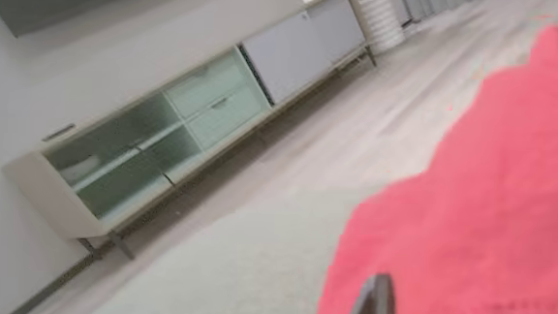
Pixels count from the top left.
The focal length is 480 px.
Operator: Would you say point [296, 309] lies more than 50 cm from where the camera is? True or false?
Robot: False.
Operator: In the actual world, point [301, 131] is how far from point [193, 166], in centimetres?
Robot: Approx. 58.1 cm.
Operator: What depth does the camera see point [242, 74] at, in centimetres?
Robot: Approx. 241.7 cm.
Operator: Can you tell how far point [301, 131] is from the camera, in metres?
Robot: Approx. 2.478 m.
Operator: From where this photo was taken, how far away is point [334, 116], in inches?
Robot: Approx. 94.4 in.
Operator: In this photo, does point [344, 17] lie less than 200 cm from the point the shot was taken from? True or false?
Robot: False.
